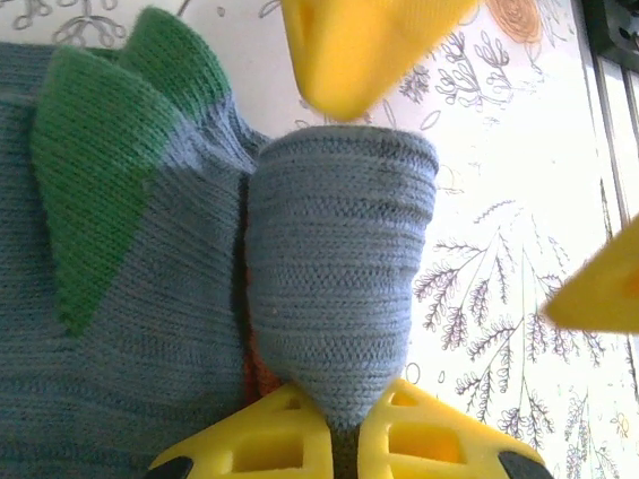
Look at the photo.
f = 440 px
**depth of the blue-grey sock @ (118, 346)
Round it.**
8 centimetres

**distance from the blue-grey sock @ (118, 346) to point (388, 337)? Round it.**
5 centimetres

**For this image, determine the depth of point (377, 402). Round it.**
8 centimetres

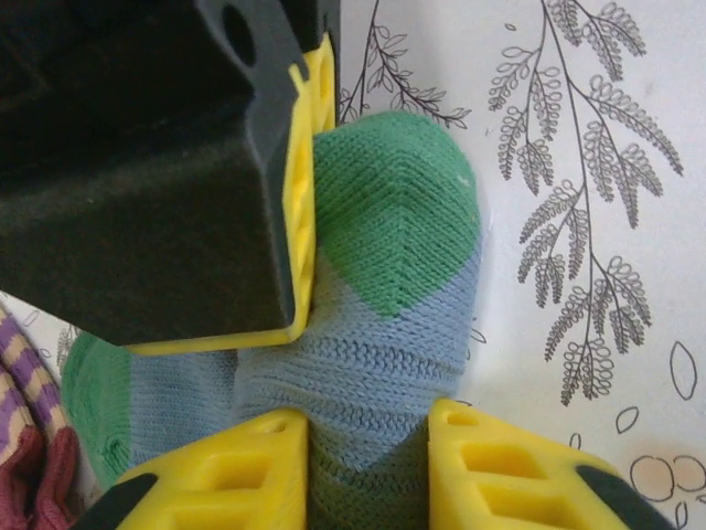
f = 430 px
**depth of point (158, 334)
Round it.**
7 centimetres

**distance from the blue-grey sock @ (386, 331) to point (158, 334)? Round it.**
4 centimetres

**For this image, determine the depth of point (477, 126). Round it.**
11 centimetres

